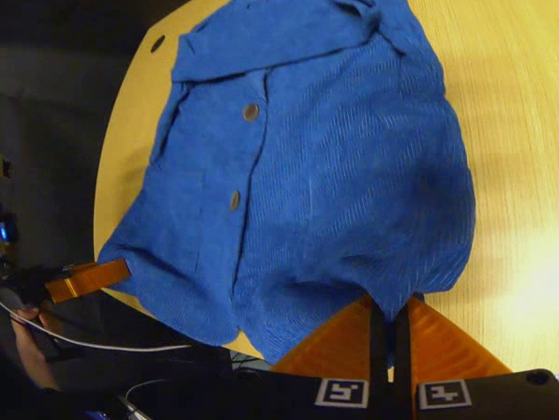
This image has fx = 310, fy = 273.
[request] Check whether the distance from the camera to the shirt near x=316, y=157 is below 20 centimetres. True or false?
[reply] false
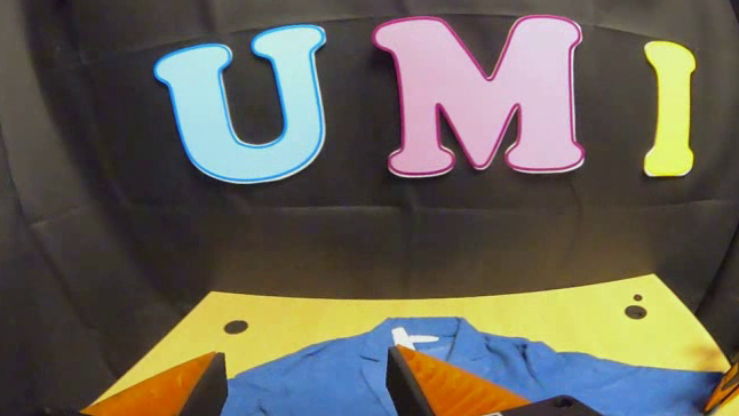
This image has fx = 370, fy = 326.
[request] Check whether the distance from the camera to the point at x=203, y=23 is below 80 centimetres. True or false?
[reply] true
